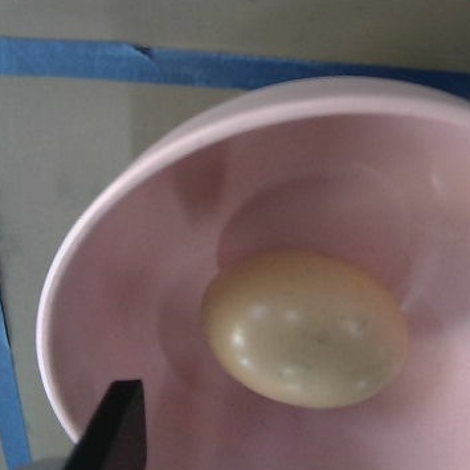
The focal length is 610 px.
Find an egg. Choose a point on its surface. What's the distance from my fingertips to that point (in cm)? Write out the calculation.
Where the fingertips would meet: pixel (327, 392), depth ≈ 16.0 cm
Egg: pixel (305, 329), depth ≈ 16.1 cm
Ahead = object depth - fingertip depth = 16.1 - 16.0 = 0.1 cm
Right of the fingertips ≈ -0.6 cm
Down from the fingertips ≈ -1.6 cm
Straight-line distance = sqrt(ahead^2 + right^2 + down^2) = sqrt(0.1^2 + (-0.6)^2 + (-1.6)^2) = 1.7 cm
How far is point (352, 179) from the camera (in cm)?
16.8
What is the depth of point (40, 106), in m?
0.16
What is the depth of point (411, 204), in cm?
17.2
